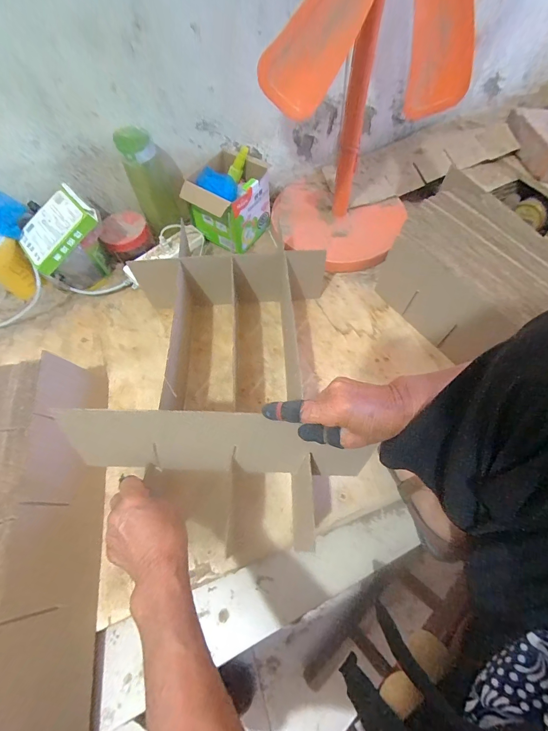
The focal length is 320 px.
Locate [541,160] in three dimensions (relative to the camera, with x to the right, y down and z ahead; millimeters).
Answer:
(565, -432, 673)

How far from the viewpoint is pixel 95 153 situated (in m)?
0.664

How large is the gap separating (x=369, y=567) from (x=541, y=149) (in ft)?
2.935

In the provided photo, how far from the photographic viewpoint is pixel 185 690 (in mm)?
228

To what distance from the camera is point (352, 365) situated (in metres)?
0.599

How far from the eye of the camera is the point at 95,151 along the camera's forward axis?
662 millimetres

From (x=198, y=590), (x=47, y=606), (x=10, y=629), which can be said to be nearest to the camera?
(x=10, y=629)

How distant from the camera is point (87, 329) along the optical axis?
0.681m

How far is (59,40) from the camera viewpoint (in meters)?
0.526

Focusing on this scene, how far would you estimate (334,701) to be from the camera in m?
0.567

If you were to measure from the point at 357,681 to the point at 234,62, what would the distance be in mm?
1018

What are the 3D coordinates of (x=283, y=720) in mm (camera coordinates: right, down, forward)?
(18, 622, 560)

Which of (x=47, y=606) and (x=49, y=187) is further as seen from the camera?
(x=49, y=187)

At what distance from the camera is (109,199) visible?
0.735 m

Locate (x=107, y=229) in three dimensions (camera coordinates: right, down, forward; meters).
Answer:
(-0.366, -0.299, 0.704)

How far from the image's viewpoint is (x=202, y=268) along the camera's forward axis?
0.575m

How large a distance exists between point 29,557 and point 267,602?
31.0 centimetres

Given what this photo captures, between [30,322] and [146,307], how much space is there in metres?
0.251

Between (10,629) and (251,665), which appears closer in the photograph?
(10,629)

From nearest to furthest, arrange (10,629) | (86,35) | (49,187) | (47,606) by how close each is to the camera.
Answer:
(10,629), (47,606), (86,35), (49,187)

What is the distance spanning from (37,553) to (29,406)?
18.9cm

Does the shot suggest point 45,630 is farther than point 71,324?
No

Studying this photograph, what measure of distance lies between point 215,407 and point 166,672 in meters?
0.365
